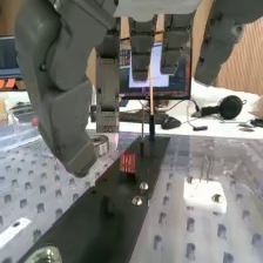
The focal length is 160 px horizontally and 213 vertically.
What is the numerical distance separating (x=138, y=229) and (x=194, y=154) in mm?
180

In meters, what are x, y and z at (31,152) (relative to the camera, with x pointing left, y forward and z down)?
(0.197, 0.308, 0.031)

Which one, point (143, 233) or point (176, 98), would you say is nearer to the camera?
point (143, 233)

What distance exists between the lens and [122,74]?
109.9cm

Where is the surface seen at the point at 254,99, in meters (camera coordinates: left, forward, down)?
(-0.702, 0.925, -0.139)

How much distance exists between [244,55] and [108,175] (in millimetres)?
2465

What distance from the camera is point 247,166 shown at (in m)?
0.229

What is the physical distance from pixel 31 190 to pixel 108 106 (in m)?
0.132

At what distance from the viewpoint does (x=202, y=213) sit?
148 mm

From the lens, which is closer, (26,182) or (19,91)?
(26,182)

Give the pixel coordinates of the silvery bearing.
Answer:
(101, 145)

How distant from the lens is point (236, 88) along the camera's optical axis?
6.879ft

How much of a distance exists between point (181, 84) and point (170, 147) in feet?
2.290

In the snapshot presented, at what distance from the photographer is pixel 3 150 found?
0.314 meters

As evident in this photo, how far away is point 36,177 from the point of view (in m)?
0.218

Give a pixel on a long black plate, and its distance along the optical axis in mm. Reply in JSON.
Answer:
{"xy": [115, 202], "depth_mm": 154}

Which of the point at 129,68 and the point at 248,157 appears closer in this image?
the point at 248,157

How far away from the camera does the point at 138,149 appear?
27.9cm

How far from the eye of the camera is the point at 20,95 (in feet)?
4.041
